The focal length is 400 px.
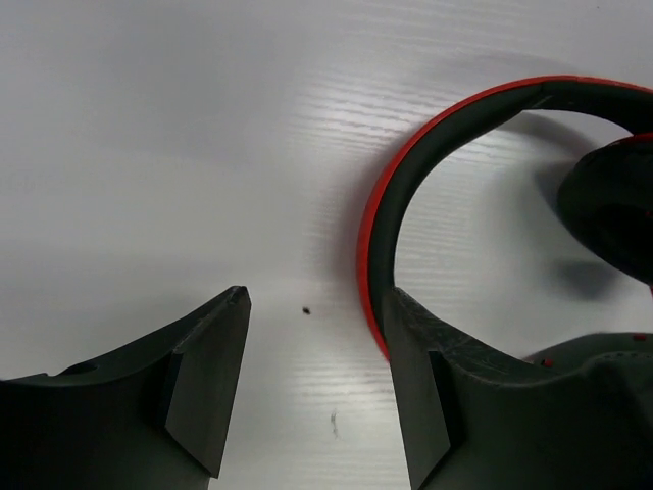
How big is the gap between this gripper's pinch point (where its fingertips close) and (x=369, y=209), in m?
0.060

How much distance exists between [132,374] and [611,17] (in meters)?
0.267

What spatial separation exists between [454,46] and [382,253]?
0.110m

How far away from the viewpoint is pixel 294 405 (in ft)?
0.678

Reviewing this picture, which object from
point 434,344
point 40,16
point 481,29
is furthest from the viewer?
point 481,29

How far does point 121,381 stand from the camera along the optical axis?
0.198ft

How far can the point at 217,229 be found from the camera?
191 millimetres

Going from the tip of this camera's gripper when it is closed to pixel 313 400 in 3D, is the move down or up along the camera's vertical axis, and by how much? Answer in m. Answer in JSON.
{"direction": "down", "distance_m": 0.062}

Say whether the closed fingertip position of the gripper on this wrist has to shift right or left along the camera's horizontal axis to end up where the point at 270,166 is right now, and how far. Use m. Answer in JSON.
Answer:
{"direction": "left", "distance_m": 0.022}

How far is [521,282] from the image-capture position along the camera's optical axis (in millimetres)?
216

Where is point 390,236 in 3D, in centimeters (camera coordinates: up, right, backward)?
(0.7, 2.8, -18.4)

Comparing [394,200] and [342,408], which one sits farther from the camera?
[342,408]

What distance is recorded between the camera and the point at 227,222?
0.191 meters

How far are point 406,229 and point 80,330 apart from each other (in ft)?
0.543

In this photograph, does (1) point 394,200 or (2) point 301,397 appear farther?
(2) point 301,397

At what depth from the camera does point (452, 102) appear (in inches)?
7.83

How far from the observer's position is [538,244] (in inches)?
8.44

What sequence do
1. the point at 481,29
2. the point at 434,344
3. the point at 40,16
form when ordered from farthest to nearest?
the point at 481,29, the point at 40,16, the point at 434,344

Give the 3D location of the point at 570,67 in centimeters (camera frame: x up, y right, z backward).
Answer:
(9.5, 12.6, -20.5)

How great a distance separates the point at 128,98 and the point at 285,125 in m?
0.071

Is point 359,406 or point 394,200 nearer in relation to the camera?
point 394,200

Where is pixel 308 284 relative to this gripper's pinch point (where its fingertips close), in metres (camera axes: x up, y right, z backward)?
(-0.001, -0.005, -0.050)

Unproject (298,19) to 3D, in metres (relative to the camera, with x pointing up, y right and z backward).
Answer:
(0.107, -0.014, -0.184)

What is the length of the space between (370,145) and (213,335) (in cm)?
12.9

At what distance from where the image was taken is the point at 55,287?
184mm

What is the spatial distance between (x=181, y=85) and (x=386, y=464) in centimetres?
22.0

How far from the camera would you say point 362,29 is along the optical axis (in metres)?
0.189
